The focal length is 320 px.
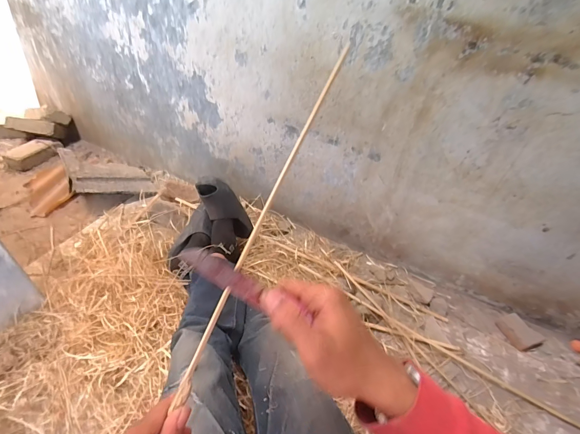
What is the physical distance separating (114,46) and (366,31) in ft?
3.030

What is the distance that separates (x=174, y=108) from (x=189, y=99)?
3.51 inches

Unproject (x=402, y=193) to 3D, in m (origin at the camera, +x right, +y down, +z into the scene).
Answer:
(0.351, -0.074, 0.981)

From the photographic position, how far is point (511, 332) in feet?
3.212

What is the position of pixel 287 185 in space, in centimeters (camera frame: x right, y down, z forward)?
(-0.9, -11.9, 117.4)

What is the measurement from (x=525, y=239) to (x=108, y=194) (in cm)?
141.5

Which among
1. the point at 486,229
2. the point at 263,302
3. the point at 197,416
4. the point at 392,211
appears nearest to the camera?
the point at 263,302

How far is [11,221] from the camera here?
1.142m

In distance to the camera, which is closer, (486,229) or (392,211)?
(486,229)

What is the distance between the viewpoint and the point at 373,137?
927 mm

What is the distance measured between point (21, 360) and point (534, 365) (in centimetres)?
139.5

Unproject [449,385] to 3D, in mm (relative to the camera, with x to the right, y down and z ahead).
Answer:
(428, 451, 846)

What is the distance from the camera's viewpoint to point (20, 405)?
708mm

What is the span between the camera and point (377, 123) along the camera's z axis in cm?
89.9

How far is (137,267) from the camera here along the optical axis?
3.141 feet

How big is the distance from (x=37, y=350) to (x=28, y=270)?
0.971 ft

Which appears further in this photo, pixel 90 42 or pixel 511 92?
pixel 90 42

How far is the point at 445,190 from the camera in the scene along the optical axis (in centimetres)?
90.5

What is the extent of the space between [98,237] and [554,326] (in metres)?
1.499

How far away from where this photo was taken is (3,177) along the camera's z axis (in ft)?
4.249

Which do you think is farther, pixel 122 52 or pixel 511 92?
pixel 122 52

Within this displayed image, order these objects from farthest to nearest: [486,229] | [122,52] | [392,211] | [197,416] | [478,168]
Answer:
[122,52], [392,211], [486,229], [478,168], [197,416]

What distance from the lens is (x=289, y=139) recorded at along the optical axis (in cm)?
104.6
